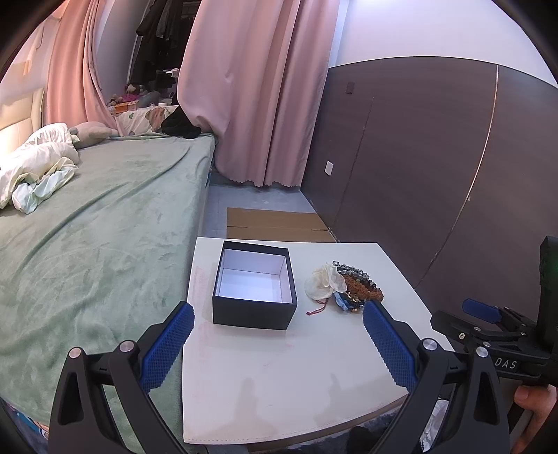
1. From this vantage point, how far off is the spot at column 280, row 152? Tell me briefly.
About 1.64 metres.
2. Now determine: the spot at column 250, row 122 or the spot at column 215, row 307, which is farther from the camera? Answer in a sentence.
It's the spot at column 250, row 122.
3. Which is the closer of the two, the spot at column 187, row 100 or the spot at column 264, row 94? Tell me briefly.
Looks like the spot at column 187, row 100.
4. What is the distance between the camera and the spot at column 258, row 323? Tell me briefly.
About 0.27 metres.
